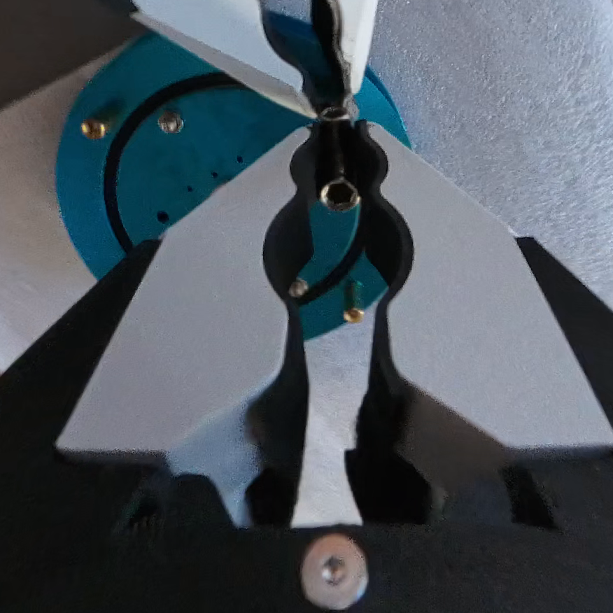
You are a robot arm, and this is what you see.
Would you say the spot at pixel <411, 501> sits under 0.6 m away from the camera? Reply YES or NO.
YES.
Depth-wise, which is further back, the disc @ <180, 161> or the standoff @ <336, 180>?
The disc.
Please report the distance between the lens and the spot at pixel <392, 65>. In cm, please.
18.2 cm.
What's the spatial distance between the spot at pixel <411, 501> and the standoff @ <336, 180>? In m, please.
0.204 m.
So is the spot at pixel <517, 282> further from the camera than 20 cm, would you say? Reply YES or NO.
NO.
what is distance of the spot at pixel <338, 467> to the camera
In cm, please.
30.3 cm.
